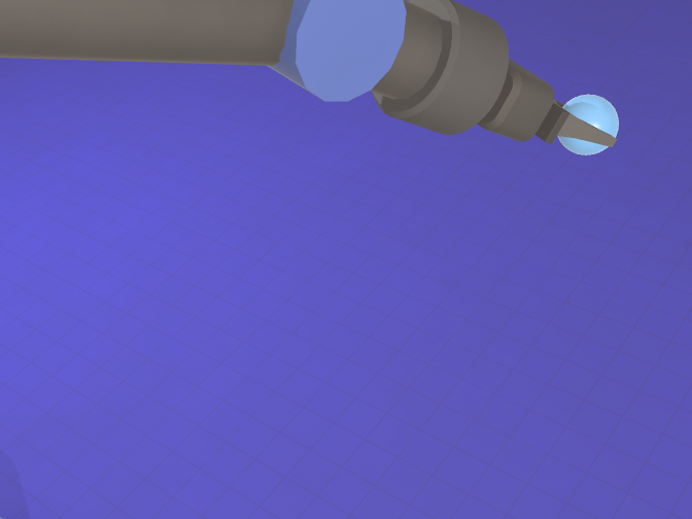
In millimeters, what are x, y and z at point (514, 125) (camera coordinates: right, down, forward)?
(95, -76, 515)

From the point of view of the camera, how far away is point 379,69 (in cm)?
46.0

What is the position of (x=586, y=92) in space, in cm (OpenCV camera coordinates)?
(21.2, -14.8, 80.7)

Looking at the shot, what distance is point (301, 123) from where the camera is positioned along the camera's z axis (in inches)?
32.27

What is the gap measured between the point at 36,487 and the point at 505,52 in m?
0.375

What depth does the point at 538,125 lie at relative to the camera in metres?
0.524

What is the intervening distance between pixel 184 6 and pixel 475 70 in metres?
0.176

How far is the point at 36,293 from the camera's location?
676mm

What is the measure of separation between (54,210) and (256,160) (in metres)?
0.178

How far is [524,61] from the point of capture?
859 mm

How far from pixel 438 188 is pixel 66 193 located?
32.1 cm

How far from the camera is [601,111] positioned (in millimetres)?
588

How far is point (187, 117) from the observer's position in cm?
84.9

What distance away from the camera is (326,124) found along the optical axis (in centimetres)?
81.3

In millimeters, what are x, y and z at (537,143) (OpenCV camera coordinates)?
(158, -96, 755)

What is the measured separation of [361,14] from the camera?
0.436 meters
